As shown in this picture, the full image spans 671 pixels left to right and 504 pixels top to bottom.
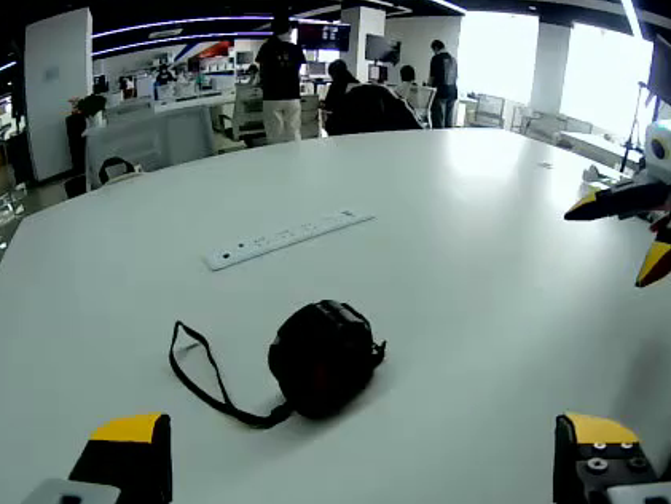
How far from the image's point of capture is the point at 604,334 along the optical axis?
32.2cm

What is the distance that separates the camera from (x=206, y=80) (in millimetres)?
4654

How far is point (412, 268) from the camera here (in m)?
0.455

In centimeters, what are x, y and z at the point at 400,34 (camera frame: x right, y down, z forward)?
(122.7, -463.9, 596.2)

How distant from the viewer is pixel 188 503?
7.23 inches

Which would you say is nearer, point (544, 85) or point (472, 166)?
point (472, 166)

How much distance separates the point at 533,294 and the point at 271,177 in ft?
2.004

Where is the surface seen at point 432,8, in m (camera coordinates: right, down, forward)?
(1.697, -4.763, 5.080)

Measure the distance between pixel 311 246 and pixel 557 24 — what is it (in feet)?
19.120

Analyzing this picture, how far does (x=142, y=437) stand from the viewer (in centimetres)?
7.7

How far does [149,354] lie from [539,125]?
579.0 cm

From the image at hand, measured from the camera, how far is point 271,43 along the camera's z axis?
2506mm

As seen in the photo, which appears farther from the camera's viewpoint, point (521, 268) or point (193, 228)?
point (193, 228)

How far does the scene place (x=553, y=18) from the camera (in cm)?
350.4

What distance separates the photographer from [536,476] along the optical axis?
0.191 m

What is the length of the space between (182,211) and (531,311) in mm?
623

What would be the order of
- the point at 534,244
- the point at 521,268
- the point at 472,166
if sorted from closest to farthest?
the point at 521,268, the point at 534,244, the point at 472,166

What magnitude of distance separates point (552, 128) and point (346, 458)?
5.696 m

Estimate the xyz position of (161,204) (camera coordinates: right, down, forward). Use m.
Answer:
(-0.374, -0.101, 0.647)

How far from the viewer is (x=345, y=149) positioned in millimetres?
1031

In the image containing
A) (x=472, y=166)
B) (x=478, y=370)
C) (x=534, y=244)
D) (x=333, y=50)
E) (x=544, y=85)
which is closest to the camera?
(x=478, y=370)

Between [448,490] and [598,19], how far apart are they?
5.914m

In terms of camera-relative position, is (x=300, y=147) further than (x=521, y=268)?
Yes
